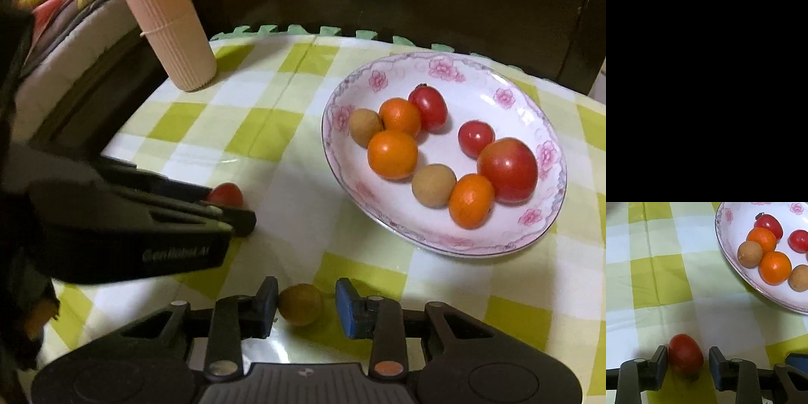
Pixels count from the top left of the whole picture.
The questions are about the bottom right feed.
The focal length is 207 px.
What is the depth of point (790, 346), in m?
0.184
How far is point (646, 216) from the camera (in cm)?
23.7
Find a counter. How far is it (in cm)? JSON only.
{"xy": [635, 271], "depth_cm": 20.2}
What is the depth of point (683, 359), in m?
0.144
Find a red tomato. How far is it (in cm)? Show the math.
Position in the image: (684, 356)
Edges: (670, 340), (700, 370)
Apparent size = √((700 - 670)² + (370 - 340)²) = 42 px
Physical size ≈ 3.2 cm
Depth = focal length · physical size / apparent size = 207 · 3.2 / 42 = 15.8 cm
